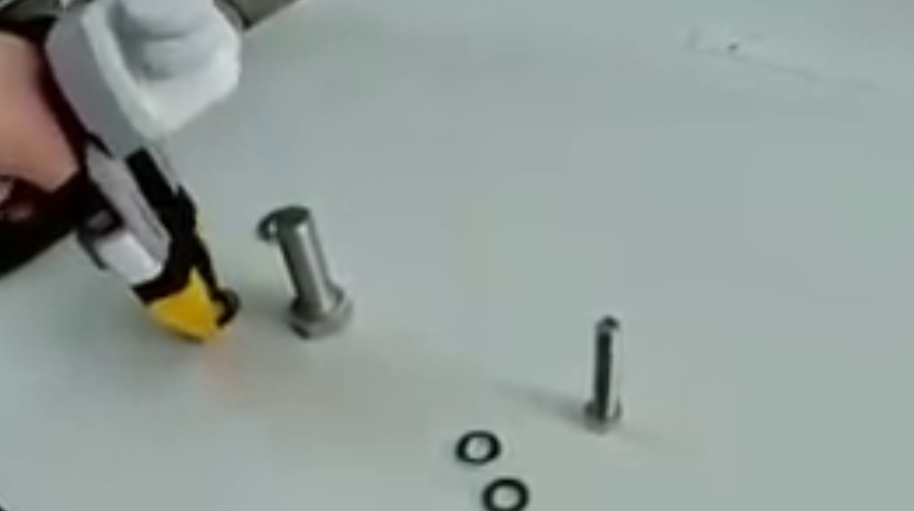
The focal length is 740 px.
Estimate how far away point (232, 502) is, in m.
0.318
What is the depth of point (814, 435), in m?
0.293
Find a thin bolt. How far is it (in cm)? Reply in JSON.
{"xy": [604, 372], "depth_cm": 29.9}
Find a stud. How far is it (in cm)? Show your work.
Position in the image: (302, 271)
Edges: (282, 206), (327, 335)
Size in pixels = √((327 − 282)² + (335 − 206)²) = 137 px
Actual size ≈ 7.2 cm
Depth = focal length × actual size / size in pixels = 740 × 7.2 / 137 = 38.9 cm
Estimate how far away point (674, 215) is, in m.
0.418
